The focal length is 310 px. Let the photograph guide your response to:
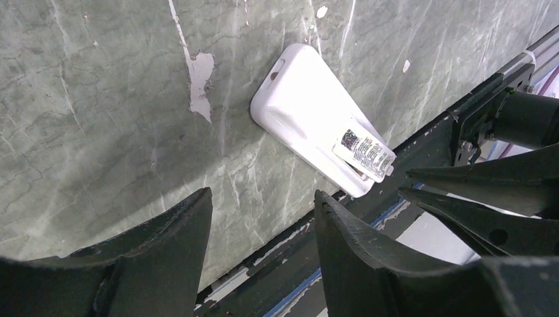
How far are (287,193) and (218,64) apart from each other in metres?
0.101

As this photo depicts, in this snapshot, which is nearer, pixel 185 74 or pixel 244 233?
pixel 185 74

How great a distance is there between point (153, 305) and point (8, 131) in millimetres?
84

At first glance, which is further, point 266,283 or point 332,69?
point 266,283

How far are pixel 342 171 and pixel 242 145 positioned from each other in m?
0.073

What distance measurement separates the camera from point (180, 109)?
0.145 metres

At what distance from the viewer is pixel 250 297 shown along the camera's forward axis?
22.8 cm

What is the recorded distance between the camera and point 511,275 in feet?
0.109

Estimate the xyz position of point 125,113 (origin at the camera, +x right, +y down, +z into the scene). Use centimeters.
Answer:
(-6.5, -1.9, 13.1)

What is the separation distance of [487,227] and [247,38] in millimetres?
150

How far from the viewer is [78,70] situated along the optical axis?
0.115 meters

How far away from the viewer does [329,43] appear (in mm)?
189

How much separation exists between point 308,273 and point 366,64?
0.174 metres

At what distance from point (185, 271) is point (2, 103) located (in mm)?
85

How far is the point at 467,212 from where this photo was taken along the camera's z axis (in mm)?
167

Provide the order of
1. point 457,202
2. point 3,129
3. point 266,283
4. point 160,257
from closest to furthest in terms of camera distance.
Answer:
point 160,257 < point 3,129 < point 457,202 < point 266,283

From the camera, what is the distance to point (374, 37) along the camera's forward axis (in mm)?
213

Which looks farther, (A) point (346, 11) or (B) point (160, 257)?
(A) point (346, 11)

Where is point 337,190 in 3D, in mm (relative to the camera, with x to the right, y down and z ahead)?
(47, 26, 251)

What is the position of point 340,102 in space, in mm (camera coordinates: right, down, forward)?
(36, -33, 186)

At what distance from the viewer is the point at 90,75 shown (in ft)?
0.386

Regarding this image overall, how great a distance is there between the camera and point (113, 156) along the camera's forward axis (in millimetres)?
134

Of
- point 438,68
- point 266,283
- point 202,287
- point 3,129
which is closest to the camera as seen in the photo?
point 3,129
